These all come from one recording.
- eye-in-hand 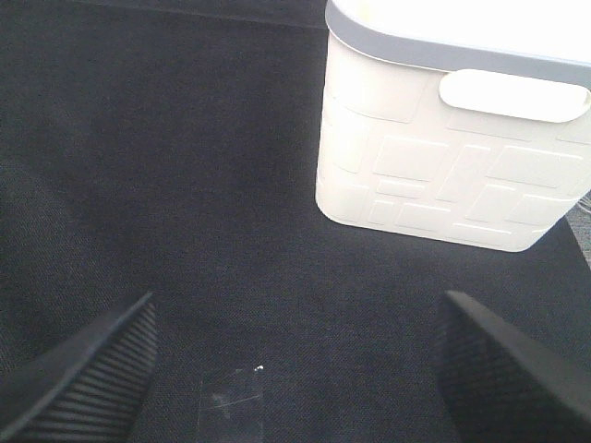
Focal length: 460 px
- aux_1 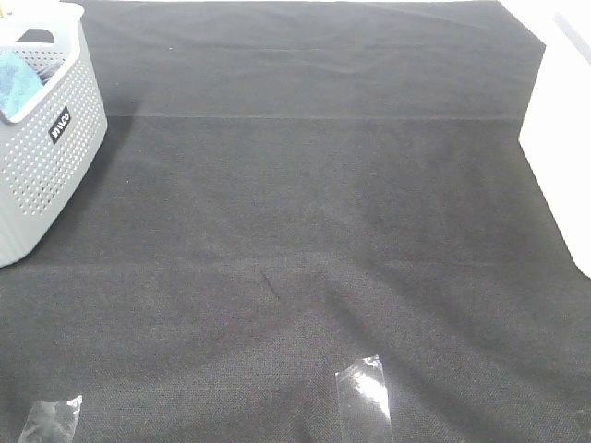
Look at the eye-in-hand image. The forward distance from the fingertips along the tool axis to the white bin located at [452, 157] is 231 millimeters.
